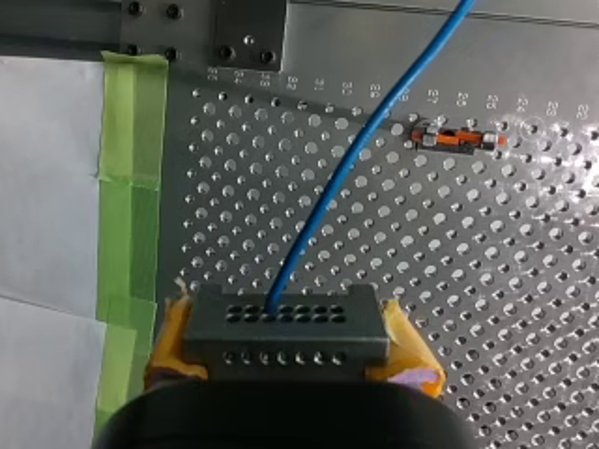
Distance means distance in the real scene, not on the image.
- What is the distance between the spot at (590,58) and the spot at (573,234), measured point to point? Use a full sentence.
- The spot at (590,58) and the spot at (573,234) sit about 0.119 m from each other.
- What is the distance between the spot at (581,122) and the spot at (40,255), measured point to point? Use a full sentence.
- The spot at (581,122) and the spot at (40,255) sit about 0.425 m from each other.
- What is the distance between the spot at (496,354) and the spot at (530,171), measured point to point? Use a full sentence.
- The spot at (496,354) and the spot at (530,171) sit about 0.139 m from each other.
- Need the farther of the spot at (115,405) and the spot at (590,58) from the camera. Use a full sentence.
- Of the spot at (115,405) and the spot at (590,58), the one farther from the camera is the spot at (115,405).
